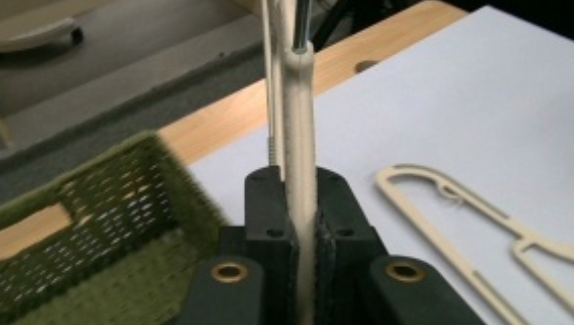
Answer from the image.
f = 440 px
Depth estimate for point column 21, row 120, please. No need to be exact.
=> 1447 mm
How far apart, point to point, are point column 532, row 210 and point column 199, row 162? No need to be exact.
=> 351 mm
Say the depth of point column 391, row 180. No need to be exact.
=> 486 mm
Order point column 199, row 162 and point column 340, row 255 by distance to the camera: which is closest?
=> Point column 340, row 255
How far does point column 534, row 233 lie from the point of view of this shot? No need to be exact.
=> 437 mm
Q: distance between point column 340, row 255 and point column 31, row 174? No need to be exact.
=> 1464 mm
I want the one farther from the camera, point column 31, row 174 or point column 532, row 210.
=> Point column 31, row 174
